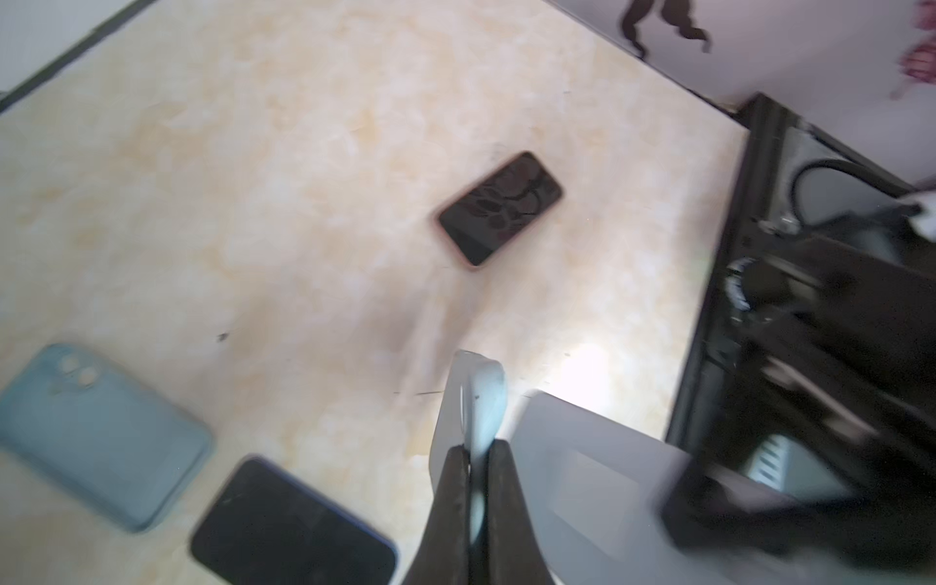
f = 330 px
Input: Find the bare black phone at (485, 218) in the camera frame (x right, y down, z forward) and report its coordinates in centimetres.
Output: (1.4, -6.1, 35.5)
